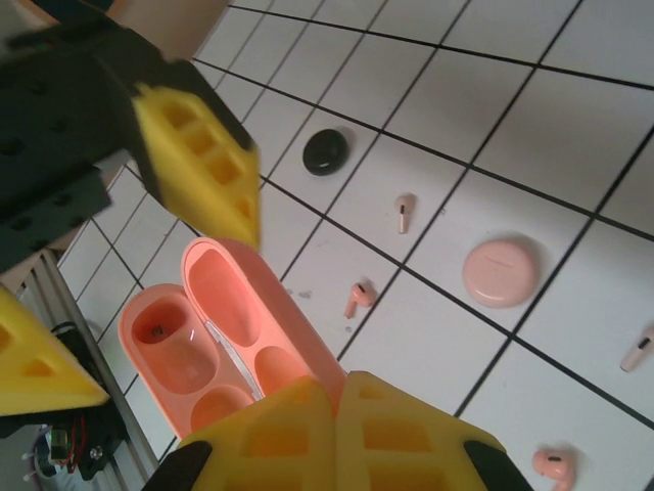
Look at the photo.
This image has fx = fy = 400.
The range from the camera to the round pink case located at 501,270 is 276 mm.
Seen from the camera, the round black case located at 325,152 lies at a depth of 399 mm.
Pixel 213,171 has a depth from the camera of 133 mm.
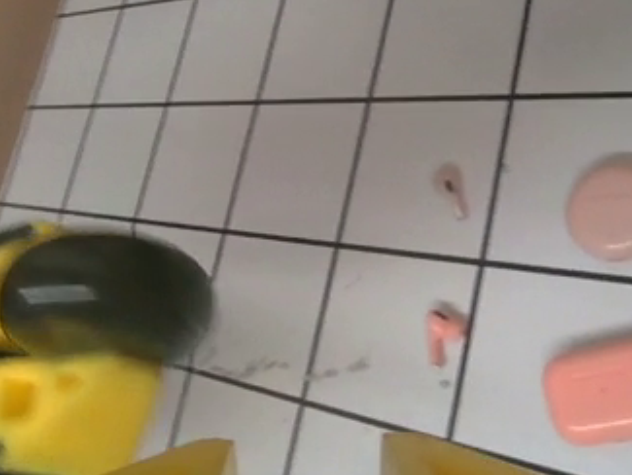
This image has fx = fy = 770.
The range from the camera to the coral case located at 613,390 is 363 mm.
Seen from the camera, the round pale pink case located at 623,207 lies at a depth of 380 mm.
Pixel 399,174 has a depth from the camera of 483 mm.
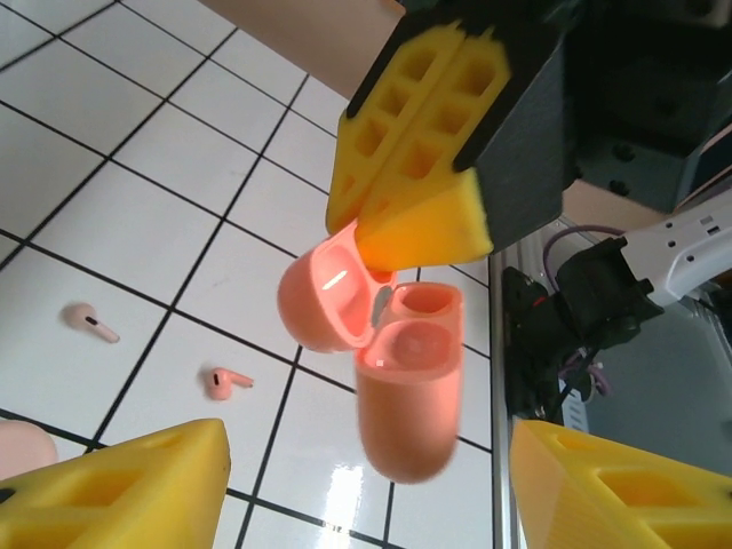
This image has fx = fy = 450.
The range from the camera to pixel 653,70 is 113 mm.
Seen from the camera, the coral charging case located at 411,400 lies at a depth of 82 mm.
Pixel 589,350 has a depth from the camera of 447 mm.
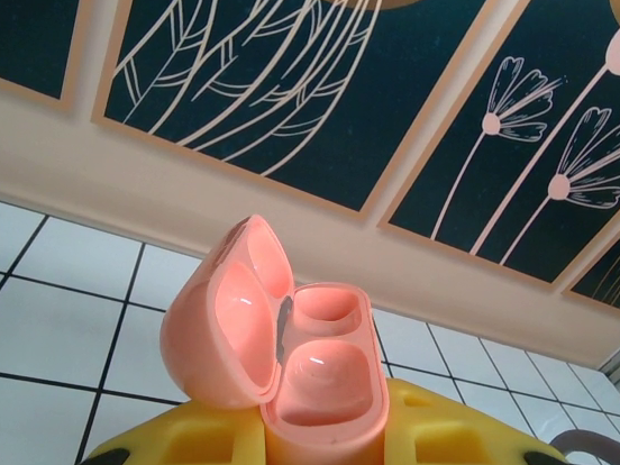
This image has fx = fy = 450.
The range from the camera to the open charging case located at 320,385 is 79 mm.
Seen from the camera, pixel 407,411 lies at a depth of 74 mm.
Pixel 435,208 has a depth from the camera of 574 mm.
